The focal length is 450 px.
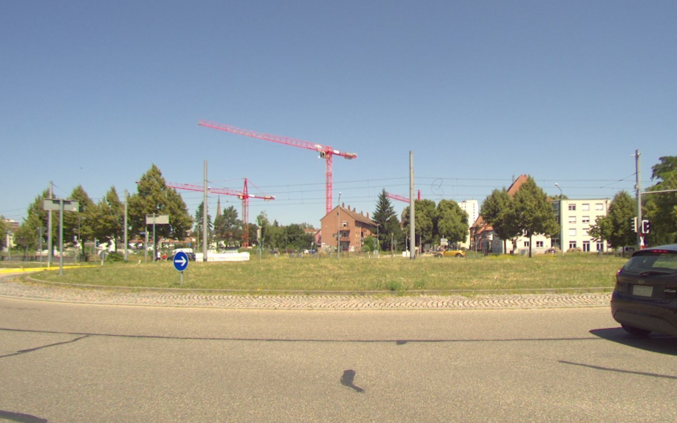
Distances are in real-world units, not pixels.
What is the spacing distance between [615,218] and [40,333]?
240 ft

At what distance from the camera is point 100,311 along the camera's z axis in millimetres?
10428

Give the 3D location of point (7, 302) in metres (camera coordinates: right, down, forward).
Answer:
(-8.85, 2.40, 12.75)

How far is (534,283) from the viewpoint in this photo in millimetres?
12573

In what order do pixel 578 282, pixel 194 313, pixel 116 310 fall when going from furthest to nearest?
pixel 578 282, pixel 116 310, pixel 194 313

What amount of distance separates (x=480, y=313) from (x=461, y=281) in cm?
499

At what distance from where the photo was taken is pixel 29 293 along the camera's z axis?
14290mm

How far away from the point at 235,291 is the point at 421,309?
5499 mm

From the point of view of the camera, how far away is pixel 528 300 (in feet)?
33.3

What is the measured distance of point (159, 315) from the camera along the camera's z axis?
373 inches

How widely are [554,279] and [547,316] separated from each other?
6360 mm

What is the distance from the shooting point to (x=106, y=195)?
80.2 metres

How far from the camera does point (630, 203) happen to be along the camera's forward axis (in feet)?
214

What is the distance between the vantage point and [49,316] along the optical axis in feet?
32.3

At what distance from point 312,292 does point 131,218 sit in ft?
223

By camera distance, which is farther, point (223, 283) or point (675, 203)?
point (675, 203)

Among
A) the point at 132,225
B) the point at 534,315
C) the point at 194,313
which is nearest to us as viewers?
the point at 534,315

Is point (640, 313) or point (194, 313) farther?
point (194, 313)

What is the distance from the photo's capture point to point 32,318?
371 inches

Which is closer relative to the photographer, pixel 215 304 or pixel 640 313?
pixel 640 313

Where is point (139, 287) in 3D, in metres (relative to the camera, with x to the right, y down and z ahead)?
(-5.94, 2.24, 13.99)

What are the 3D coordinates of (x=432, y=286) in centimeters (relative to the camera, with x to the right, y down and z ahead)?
(255, 199, 1214)

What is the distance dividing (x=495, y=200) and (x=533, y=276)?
65.3 meters
